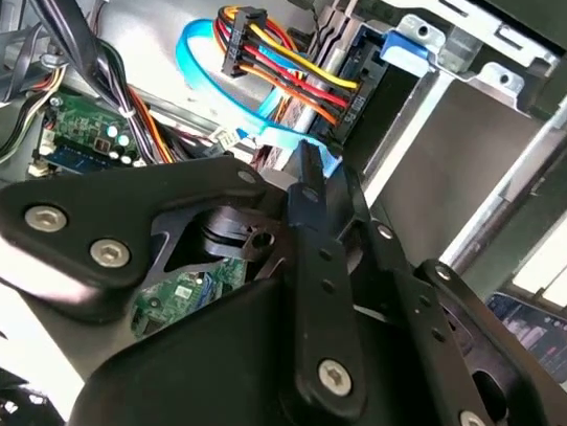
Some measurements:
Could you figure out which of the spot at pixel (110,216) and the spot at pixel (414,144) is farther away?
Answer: spot at pixel (414,144)
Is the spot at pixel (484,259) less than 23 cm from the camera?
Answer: yes
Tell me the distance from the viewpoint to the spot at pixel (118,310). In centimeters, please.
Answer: 7.0
